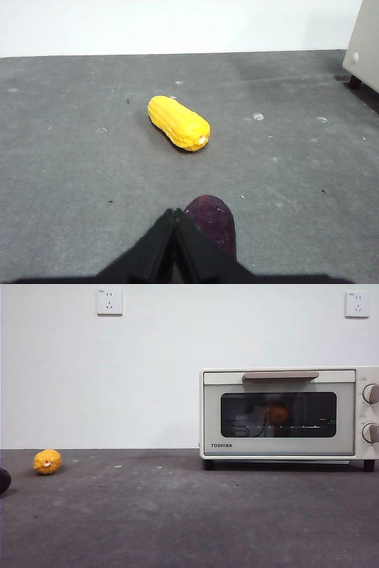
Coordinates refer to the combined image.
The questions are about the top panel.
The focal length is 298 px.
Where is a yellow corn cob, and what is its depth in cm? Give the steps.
Position in the image: (178, 122)
Edge pixels: (167, 136), (188, 108)
Size in pixels = √((188 - 167)² + (136 - 108)²) = 35 px
Real size ≈ 4.6 cm
Depth = focal length · real size / size in pixels = 298 · 4.6 / 35 = 39.2 cm
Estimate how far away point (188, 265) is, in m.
0.087
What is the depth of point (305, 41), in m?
0.741
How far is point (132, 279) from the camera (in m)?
0.061
